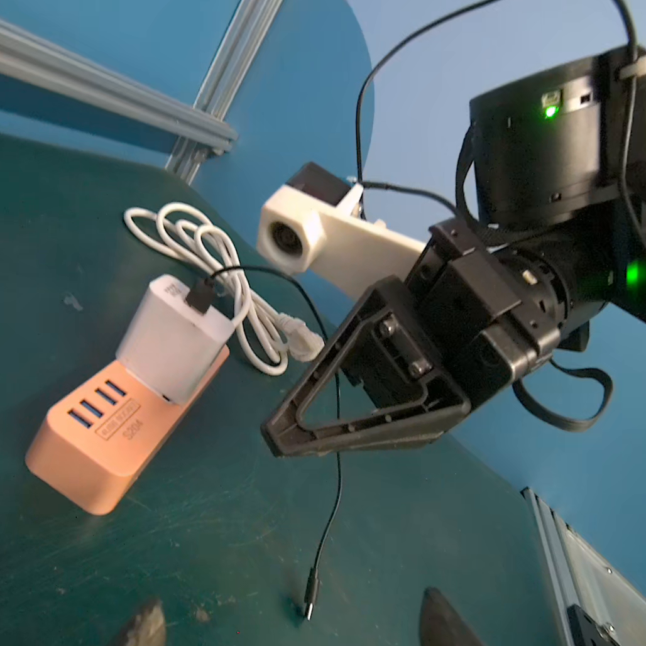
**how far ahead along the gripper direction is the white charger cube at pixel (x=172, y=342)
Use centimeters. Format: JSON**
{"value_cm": 14.5}

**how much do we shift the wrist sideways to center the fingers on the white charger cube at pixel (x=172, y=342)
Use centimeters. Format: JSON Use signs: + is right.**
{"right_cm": -6.5}

